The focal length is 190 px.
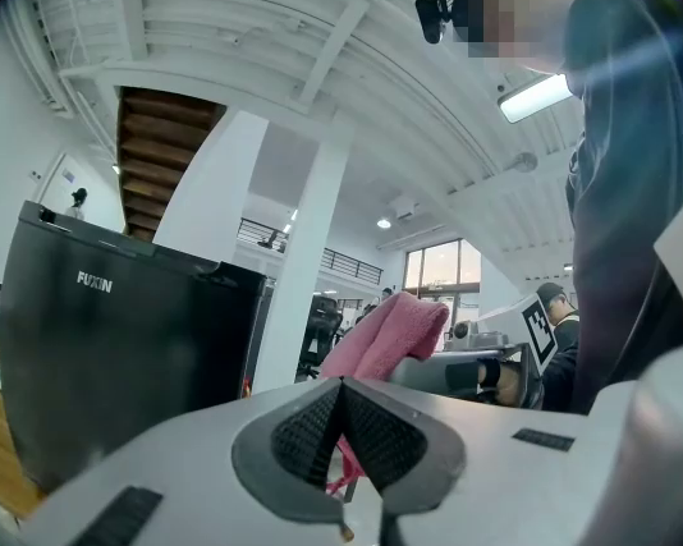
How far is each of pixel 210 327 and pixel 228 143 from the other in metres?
1.955

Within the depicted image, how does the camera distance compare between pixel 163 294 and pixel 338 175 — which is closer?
pixel 163 294

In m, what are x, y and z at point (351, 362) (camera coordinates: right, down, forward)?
(0.007, 0.066, 0.134)

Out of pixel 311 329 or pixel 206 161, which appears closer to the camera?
pixel 206 161

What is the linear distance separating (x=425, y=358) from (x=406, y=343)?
0.019 meters

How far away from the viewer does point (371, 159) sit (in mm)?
1700

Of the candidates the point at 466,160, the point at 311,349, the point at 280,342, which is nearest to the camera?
the point at 280,342

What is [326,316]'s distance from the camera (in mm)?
2229

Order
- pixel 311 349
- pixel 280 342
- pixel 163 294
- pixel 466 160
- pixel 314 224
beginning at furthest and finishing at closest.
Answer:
pixel 311 349
pixel 466 160
pixel 314 224
pixel 280 342
pixel 163 294

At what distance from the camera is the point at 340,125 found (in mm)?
1466

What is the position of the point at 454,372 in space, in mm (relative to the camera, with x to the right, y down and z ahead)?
(82, 71, 118)

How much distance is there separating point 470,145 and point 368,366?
7.318ft

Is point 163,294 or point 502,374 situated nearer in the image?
point 502,374

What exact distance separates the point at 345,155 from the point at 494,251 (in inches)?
116.15

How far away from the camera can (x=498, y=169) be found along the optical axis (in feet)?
5.208

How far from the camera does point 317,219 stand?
126.1cm

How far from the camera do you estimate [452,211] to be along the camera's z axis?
2.192 meters

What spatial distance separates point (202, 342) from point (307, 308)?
97.0 centimetres

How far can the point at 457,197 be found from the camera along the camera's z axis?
6.897 feet

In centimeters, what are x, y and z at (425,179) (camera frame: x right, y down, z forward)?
(92.8, -104.6, 195.6)

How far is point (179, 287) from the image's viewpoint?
0.186 metres

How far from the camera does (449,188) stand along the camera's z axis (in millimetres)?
2121

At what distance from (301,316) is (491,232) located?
125.93 inches
